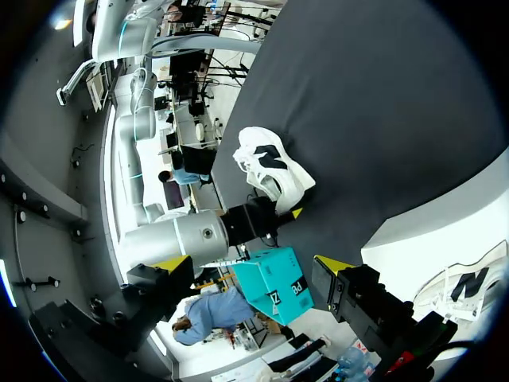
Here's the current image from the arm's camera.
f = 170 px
### What gripper opening do I need for the sneaker seen at (262, 158)? Round it. Say it as you would aloud.
Twelve centimetres.

### Please report the distance between the lens and the sneaker seen at (262, 158). Round it. Say it as you would aloud.
Forty-one centimetres.

### depth from camera for the teal box
Round it. Say it as you would aloud.
Fifty-three centimetres.

